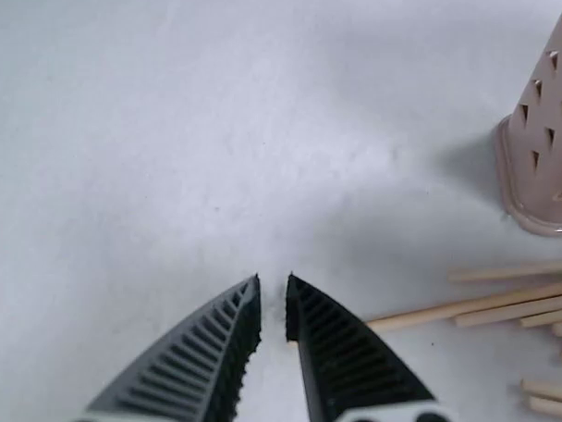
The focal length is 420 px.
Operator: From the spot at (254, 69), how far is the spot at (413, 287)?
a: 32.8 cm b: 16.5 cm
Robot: b
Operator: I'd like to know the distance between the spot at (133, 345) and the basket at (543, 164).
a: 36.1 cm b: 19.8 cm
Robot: b
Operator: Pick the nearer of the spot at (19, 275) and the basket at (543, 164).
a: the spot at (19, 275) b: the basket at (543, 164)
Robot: b
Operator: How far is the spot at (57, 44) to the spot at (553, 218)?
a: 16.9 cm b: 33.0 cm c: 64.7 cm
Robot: b
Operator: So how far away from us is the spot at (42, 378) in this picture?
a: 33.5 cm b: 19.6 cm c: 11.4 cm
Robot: b
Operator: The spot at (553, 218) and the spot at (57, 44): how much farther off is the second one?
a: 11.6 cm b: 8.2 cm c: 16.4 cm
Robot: a
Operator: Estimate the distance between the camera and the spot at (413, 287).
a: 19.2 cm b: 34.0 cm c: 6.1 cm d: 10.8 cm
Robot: a
